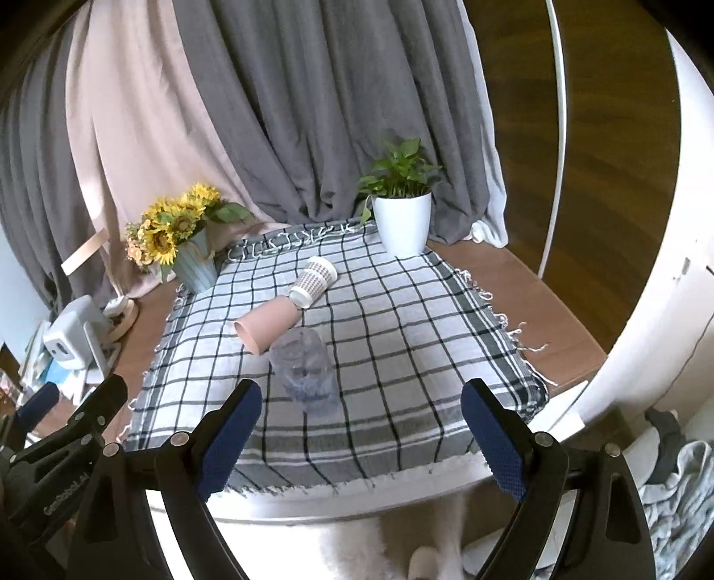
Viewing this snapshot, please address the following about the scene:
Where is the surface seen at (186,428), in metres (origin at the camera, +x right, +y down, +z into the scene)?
(-0.285, 0.200, 0.353)

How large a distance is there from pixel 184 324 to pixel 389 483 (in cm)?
57.2

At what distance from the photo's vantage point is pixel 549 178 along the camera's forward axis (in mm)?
413

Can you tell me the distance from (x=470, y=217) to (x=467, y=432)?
0.518m

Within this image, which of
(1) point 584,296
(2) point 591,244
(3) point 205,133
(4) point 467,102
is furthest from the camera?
(3) point 205,133

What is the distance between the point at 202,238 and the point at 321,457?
57.7cm

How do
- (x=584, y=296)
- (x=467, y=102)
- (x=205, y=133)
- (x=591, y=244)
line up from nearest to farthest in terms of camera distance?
1. (x=591, y=244)
2. (x=584, y=296)
3. (x=467, y=102)
4. (x=205, y=133)

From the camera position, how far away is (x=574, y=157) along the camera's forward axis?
0.324m

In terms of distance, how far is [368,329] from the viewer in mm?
482

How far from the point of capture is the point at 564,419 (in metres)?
0.506

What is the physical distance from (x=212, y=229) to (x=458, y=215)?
0.670 m

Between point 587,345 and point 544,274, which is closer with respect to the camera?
point 587,345

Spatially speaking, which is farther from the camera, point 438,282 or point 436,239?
point 436,239

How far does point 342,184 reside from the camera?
66.4 centimetres

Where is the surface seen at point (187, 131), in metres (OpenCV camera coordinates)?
(-0.445, -0.450, 0.494)

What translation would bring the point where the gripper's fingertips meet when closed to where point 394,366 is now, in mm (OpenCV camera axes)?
(51, 56, 285)

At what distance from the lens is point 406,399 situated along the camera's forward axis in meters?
0.367

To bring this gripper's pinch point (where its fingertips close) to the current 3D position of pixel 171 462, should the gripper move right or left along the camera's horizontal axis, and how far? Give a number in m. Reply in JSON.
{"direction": "left", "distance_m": 0.057}

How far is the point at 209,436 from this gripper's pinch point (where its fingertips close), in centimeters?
7.6

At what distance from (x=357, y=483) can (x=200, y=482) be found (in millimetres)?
452

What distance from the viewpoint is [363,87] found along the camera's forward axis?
0.516 meters

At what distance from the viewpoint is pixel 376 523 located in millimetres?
765

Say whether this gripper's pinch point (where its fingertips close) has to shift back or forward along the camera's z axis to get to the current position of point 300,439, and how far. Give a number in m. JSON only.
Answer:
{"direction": "forward", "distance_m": 0.206}

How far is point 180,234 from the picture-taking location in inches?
19.46

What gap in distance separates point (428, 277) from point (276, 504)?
61.1cm

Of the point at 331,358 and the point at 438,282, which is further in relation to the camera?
the point at 438,282

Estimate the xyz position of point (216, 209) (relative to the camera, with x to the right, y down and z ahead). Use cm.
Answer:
(-37.8, -25.5, 61.6)
